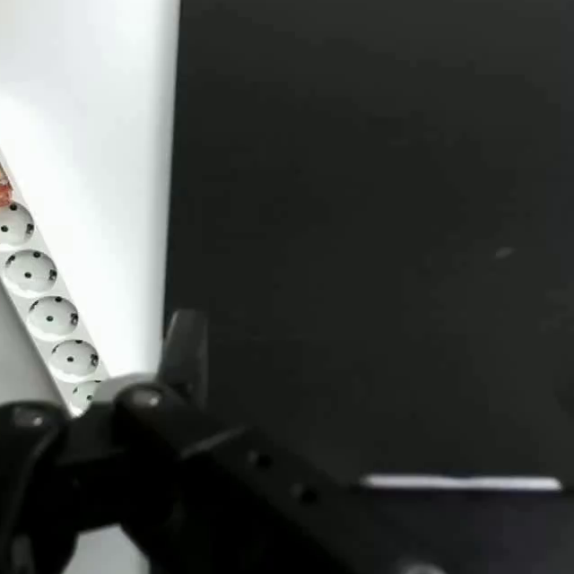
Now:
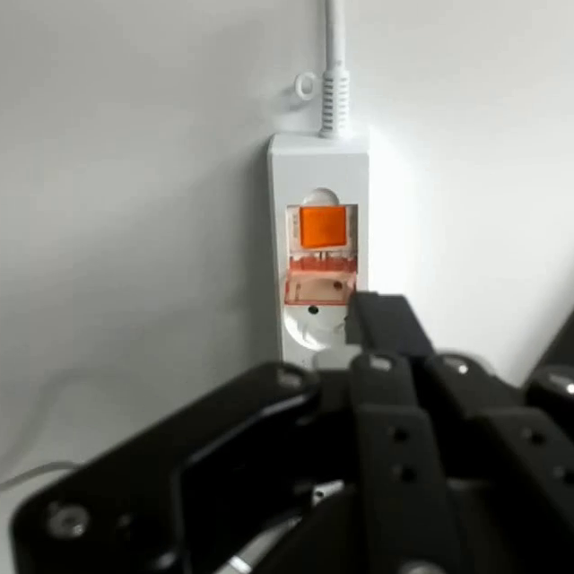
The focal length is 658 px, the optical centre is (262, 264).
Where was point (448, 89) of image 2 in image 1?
[27, 63]
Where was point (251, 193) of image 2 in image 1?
out of view
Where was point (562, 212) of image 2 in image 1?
[131, 116]
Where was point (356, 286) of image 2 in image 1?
[14, 197]
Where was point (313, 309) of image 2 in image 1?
[3, 229]
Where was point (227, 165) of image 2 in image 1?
out of view
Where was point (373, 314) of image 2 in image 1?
on the gripper
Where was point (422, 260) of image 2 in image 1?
[65, 175]
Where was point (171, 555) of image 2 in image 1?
on the gripper
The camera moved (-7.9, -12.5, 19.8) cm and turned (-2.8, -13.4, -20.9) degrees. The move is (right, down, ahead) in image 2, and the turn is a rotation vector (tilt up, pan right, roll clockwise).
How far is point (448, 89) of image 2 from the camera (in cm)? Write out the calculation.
In image 1: (27, 63)
Lens distortion: small
Corrected for the turn = (27, 63) rotated by (2.8, 13.4, 20.9) degrees = (273, -5)
Disparity in x = 273 - 448 = -175 px
Pixels from centre = 273 - 262 = 11 px
Depth = (focal length · move right - pixels from centre · move ahead) / disparity = (658 · (-7.9) - 11 · 19.8) / (-175) = (-5198.2 - 217.8) / (-175) = -5416 / (-175) = 30.9 cm
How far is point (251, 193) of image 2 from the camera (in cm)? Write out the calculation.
In image 1: out of view, so can't triangulate
Estimated depth ≈ 34.2 cm
